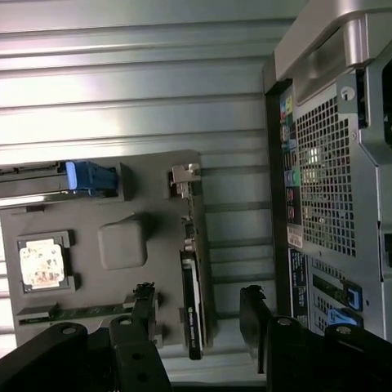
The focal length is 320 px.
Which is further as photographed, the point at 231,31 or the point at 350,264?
the point at 231,31

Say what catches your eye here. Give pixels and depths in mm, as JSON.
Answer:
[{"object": "gpu", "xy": [193, 301], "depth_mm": 271}]

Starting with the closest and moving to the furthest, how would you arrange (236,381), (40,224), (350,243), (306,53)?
(350,243) → (306,53) → (40,224) → (236,381)

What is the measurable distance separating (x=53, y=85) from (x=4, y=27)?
0.083 m

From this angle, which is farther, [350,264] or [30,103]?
[30,103]

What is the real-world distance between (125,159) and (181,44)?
0.453 ft

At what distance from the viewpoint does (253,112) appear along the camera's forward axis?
13.86 inches

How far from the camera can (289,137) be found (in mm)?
317

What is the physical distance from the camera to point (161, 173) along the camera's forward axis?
1.132 feet

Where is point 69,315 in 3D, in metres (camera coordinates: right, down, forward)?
(-0.130, 0.122, 0.319)

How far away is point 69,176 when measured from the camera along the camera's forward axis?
18.2 centimetres

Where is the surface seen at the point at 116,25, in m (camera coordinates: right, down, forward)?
(-0.086, -0.184, 0.343)

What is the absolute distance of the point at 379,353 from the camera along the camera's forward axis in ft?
0.284

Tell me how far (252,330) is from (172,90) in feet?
0.926

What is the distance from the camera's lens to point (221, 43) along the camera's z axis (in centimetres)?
34.9

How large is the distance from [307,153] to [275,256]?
0.117m

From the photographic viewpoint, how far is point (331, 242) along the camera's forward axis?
247mm

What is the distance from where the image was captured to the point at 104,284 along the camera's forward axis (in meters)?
0.339
